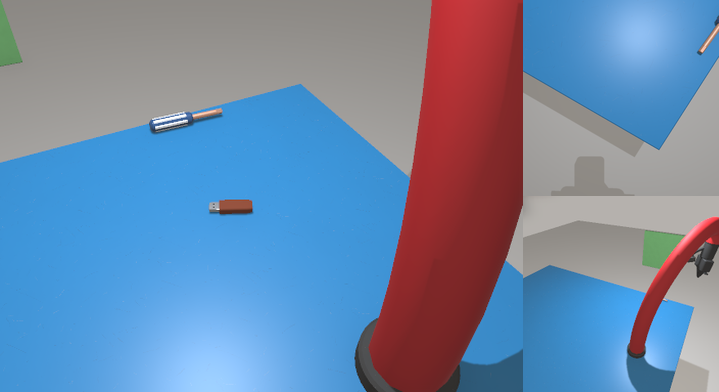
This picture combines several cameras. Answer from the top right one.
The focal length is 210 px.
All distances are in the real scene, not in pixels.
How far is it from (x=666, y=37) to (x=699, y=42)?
51mm

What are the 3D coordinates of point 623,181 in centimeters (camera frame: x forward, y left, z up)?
(116.7, -1.2, -46.2)

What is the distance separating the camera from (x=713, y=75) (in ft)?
3.57

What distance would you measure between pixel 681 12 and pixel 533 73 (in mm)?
255

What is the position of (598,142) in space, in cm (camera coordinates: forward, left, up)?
(114.4, 12.2, -24.4)

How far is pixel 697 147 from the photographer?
44.67 inches

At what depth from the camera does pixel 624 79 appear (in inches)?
13.48

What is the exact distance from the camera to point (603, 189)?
1.18 m

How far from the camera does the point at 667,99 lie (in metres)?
0.34

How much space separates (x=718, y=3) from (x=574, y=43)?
228 mm

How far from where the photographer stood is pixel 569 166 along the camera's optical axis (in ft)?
3.82

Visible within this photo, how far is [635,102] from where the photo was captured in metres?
0.35

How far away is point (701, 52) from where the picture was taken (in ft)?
1.06

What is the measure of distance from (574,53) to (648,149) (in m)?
0.90

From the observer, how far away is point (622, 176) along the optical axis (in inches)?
45.83

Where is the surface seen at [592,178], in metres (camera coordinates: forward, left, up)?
(1.170, 0.159, -0.448)
